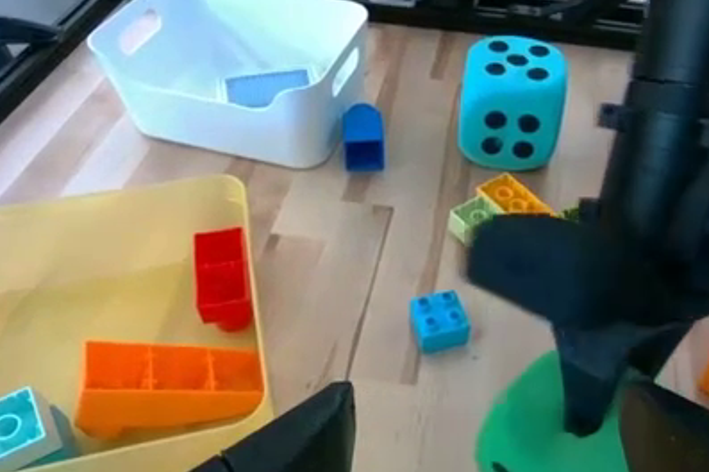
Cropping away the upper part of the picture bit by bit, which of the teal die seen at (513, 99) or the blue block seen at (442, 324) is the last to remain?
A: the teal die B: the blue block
B
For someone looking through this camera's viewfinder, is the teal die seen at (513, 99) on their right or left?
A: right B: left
A
